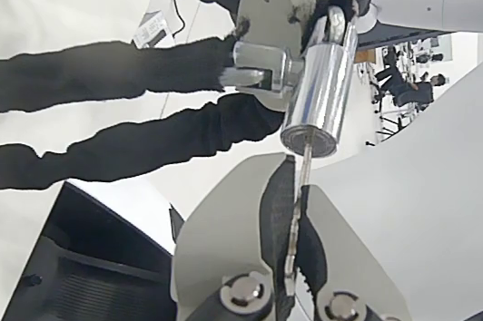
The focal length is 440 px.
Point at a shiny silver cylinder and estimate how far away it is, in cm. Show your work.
Position in the image: (317, 107)
Opposite edges: (301, 77), (348, 88)
Apparent size = √((348 − 301)² + (88 − 77)²) = 48 px
Real size ≈ 1.5 cm
Distance from the camera = focal length × real size ÷ apparent size = 440 × 1.5 ÷ 48 = 13.8 cm
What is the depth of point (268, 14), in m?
0.164
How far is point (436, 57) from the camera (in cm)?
456.0
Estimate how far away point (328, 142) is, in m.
0.132
